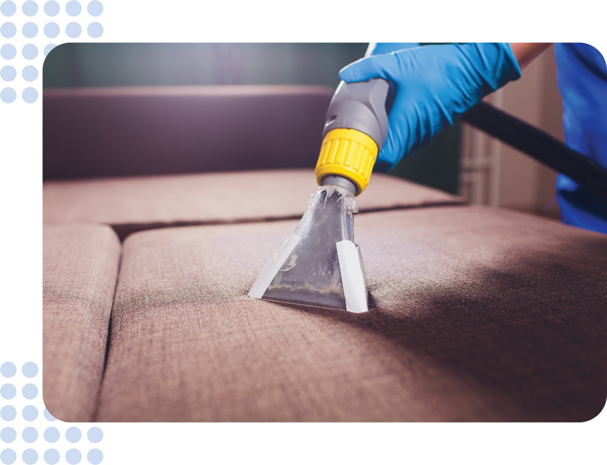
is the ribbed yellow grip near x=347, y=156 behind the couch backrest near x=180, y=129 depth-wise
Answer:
Nope
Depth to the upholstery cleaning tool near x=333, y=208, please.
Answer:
Close to 47.3 cm.
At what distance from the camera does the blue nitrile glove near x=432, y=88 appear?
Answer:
56.9 cm from the camera.
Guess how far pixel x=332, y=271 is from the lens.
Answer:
Pixel x=332, y=271 sits about 45.8 cm away.
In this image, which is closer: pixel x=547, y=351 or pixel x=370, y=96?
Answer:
Pixel x=547, y=351, it seems.
